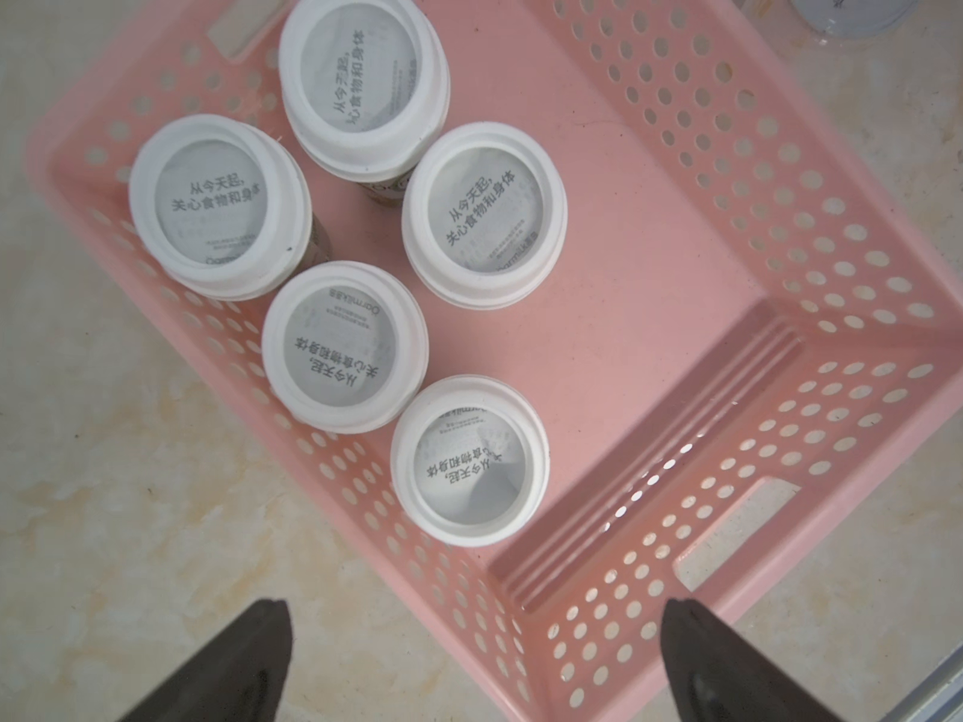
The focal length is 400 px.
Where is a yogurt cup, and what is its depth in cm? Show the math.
Location: (471, 447)
Edges: (390, 461), (549, 461)
Apparent size = 549 - 390 = 159 px
Physical size: about 6.6 cm
Distance = focal length * physical size / apparent size = 400 * 6.6 / 159 = 16.6 cm
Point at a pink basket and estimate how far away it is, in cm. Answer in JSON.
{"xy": [748, 334], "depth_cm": 24.0}
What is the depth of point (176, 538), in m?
0.25
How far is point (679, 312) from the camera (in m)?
0.24
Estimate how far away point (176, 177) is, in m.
0.17
